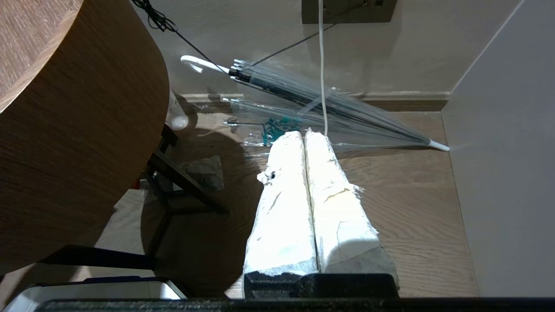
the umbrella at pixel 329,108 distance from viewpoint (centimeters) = 68.9
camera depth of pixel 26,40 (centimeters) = 21.5
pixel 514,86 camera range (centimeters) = 51.3
